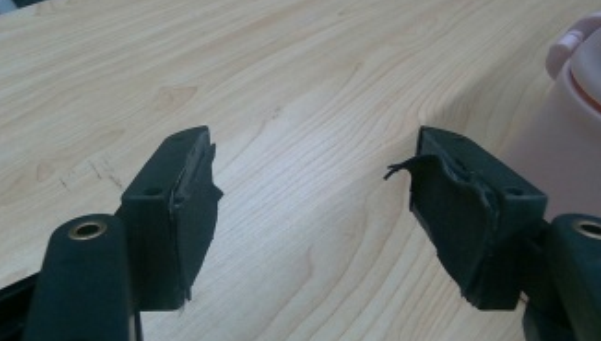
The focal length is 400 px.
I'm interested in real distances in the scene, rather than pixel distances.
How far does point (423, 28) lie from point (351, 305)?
294mm

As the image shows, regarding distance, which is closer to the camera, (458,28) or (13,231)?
(13,231)

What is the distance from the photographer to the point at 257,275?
23.3 cm

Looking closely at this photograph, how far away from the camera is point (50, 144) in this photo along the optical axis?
0.881 ft

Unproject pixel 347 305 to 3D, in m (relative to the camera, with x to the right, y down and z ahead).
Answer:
(0.026, 0.076, 0.229)

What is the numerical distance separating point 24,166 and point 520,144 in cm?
29.5

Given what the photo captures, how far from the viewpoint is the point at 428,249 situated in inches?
10.08

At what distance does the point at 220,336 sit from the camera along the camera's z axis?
0.691 ft

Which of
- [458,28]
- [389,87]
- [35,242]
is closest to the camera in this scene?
[35,242]

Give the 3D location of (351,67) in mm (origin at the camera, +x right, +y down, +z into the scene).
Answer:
(44, -91, 354)

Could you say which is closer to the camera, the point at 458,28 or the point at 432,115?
the point at 432,115

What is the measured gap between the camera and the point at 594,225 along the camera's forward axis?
73 millimetres

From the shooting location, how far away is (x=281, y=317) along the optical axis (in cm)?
22.0

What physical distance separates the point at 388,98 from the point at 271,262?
17.5 centimetres

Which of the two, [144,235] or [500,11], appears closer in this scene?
[144,235]

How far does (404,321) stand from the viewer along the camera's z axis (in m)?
0.227

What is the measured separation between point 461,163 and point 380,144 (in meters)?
0.216

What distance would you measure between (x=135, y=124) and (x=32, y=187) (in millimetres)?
78

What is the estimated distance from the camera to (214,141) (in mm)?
288

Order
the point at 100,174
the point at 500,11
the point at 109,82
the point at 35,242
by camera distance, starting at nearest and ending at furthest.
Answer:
the point at 35,242
the point at 100,174
the point at 109,82
the point at 500,11

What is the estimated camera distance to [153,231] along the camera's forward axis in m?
0.077

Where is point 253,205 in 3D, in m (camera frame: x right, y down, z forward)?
(-0.031, 0.023, 0.260)

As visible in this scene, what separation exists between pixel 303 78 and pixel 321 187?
4.32 inches
